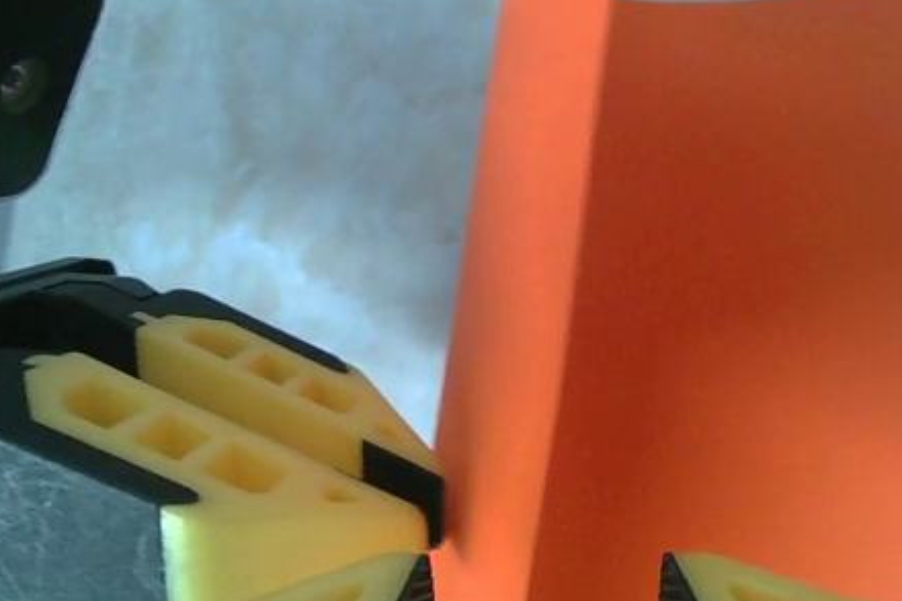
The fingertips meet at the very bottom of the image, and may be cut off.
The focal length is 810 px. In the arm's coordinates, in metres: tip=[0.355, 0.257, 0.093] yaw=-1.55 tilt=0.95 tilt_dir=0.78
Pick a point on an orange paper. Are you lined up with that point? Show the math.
Orange paper: pixel (741, 273)
Going straight down, the gripper lands at: (846, 532)
Offset right in the image ≈ -0.018 m
Offset up in the image ≈ 0.051 m
Image right, in the arm's axes = (cos(yaw), sin(yaw)) = (cos(-1.55), sin(-1.55)) = (0.021, -1.000)
Image up, in the arm's axes = (-sin(yaw), cos(yaw)) = (1.000, 0.021)
Move = offset right × image right + offset up × image up = -0.018 × (0.021, -1.000) + 0.051 × (1.000, 0.021) = (0.051, 0.019) m
New position = tip + move = (0.355, 0.257) + (0.051, 0.019) = (0.406, 0.276) m
Length of the move = √(0.051² + 0.019²) = 0.054 m
Lined up (within 0.02 m)? 0.054 ≥ 0.02, so no
